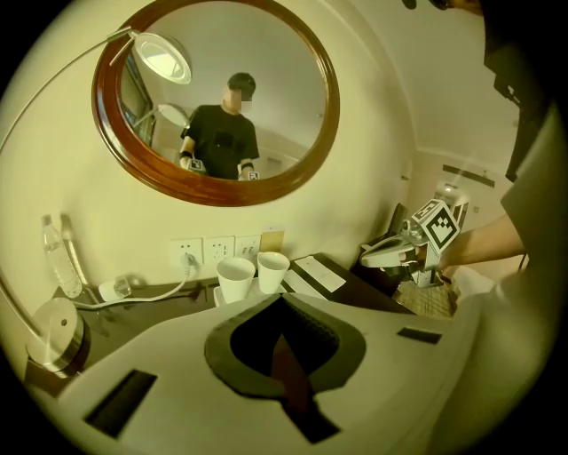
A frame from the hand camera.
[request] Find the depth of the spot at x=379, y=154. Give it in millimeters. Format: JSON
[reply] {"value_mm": 835}
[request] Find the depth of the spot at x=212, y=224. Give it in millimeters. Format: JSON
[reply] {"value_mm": 352}
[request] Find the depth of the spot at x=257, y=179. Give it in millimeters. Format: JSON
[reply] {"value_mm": 369}
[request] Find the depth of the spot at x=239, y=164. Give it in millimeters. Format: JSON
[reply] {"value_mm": 329}
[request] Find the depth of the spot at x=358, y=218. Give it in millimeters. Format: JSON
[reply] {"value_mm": 913}
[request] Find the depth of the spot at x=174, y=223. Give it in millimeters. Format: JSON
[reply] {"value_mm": 290}
